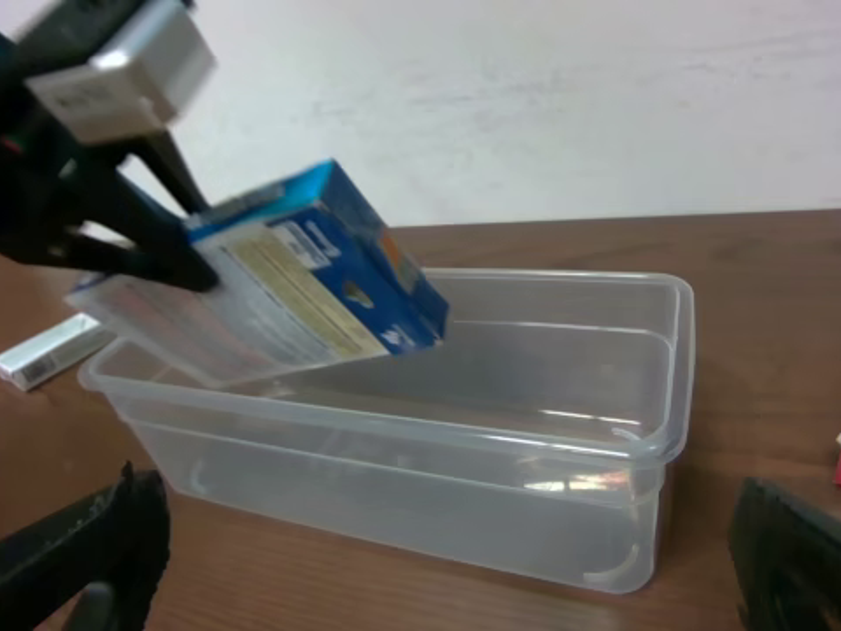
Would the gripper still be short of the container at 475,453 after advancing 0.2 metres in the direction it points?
No.
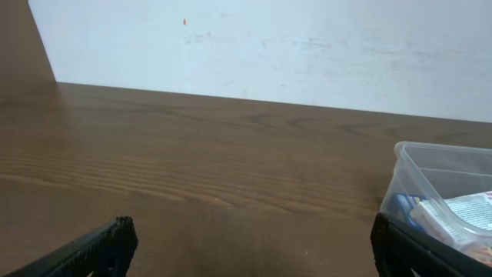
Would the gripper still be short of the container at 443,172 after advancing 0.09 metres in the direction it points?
Yes.
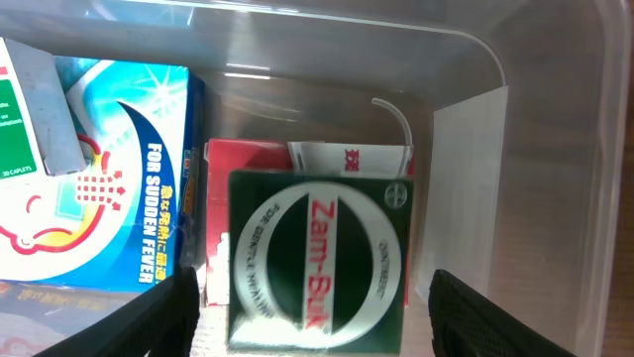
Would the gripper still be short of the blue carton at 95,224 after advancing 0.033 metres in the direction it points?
Yes.
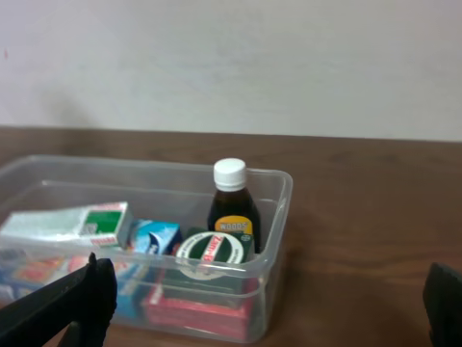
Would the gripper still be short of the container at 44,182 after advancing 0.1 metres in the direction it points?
Yes.
